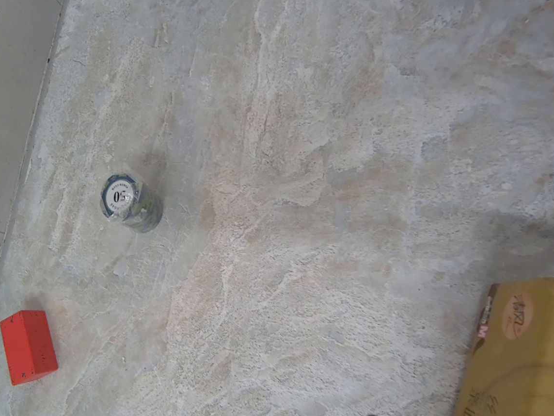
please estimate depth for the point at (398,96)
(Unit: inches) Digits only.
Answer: 11.6
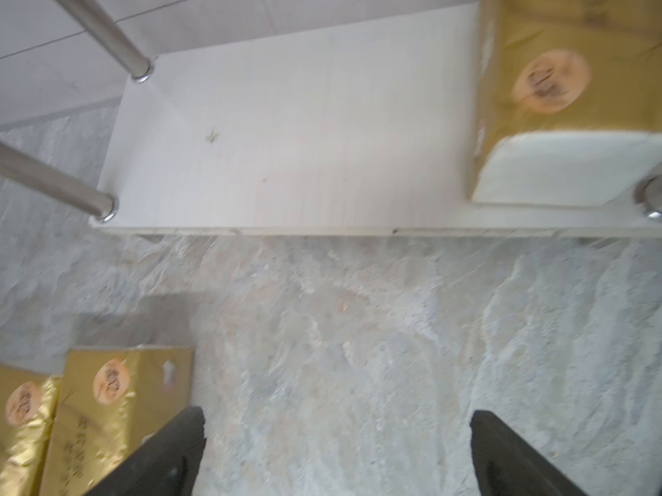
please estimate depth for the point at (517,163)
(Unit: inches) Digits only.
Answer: 6.2
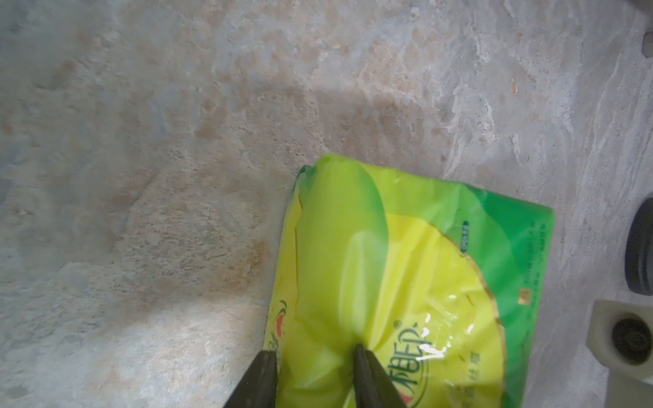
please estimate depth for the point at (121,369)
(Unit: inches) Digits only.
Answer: 4.0
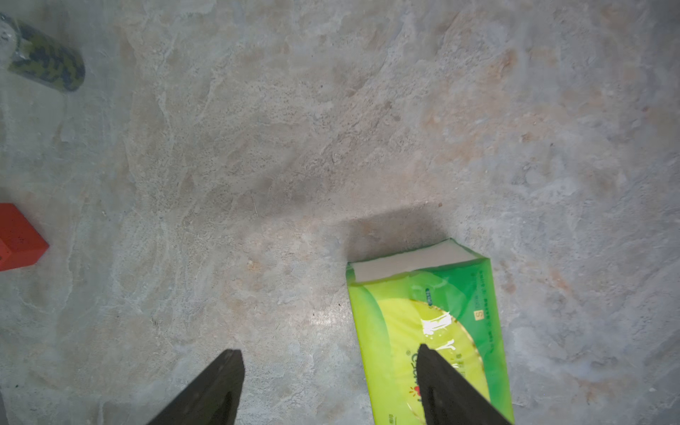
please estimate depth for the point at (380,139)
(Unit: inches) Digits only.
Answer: 8.2
